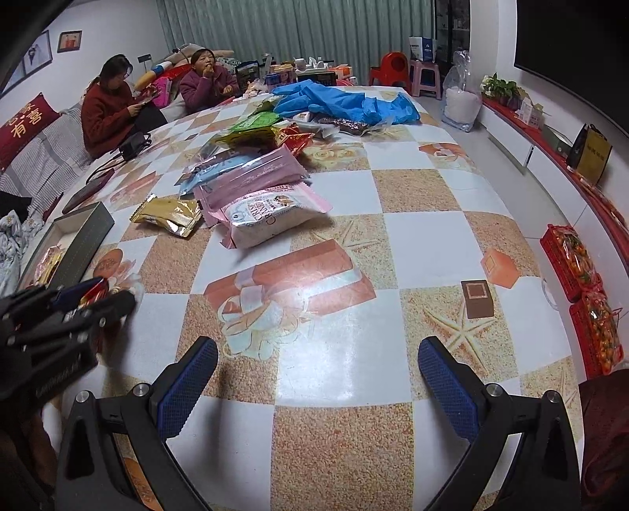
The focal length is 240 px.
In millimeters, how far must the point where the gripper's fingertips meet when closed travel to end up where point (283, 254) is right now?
57

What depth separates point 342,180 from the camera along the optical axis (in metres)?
0.198

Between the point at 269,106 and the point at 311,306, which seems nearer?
the point at 311,306

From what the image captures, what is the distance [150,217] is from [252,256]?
0.122 metres

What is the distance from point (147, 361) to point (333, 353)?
0.117 metres

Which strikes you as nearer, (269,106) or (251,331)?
(251,331)

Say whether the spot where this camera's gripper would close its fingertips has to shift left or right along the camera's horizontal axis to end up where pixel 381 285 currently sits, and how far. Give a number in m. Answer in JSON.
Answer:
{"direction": "right", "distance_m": 0.036}

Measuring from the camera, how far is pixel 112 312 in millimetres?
115

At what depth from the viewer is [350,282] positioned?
0.454 feet

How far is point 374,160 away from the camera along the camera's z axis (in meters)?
0.214

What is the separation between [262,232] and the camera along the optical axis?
0.155m

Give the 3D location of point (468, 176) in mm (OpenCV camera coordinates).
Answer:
(145, -89, 188)

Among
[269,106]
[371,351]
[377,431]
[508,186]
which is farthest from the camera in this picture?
[508,186]

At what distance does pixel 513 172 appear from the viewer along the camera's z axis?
1.108 m

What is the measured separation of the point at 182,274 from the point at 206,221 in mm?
48

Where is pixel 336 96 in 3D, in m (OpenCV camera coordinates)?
(0.026, -0.232, 0.267)

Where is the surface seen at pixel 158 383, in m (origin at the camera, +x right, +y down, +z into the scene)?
(-0.057, 0.041, 0.067)

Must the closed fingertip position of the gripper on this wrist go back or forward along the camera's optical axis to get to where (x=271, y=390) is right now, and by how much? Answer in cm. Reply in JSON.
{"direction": "back", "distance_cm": 2.2}

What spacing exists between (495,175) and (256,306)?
1590 millimetres

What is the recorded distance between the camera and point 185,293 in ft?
0.477

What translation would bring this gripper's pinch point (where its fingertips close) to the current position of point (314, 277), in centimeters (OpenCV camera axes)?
(-0.3, -3.1, 1.3)

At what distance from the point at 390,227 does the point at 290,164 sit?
97 millimetres

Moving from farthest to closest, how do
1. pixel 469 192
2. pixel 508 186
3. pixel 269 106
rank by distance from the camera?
pixel 508 186 → pixel 269 106 → pixel 469 192

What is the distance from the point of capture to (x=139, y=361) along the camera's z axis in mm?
118

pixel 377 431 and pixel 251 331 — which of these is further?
pixel 251 331

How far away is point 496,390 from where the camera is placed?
0.059 metres

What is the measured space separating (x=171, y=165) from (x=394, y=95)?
0.405 meters
